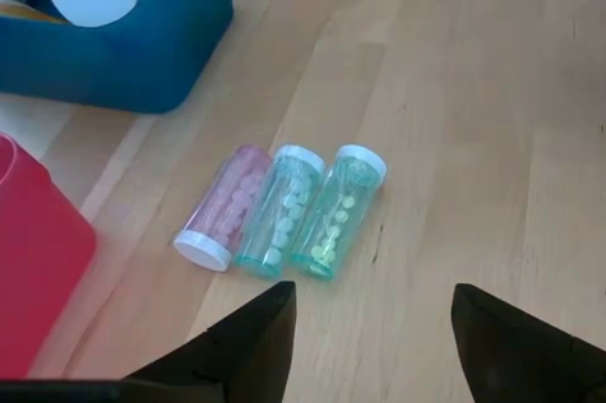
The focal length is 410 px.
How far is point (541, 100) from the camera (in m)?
0.238
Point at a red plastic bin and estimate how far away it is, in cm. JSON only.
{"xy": [9, 235], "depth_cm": 16.5}
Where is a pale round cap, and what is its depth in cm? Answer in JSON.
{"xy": [197, 246], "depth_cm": 18.8}
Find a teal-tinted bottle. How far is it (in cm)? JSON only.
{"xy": [355, 176], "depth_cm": 20.1}
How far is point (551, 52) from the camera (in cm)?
25.5
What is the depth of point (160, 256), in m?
0.215
